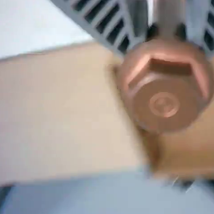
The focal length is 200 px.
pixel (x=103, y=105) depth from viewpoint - 40 centimetres
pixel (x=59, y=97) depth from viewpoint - 40 centimetres
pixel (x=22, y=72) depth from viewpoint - 41 centimetres
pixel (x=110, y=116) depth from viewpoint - 40 centimetres
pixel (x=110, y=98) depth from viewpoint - 40 centimetres
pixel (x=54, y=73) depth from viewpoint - 40 centimetres
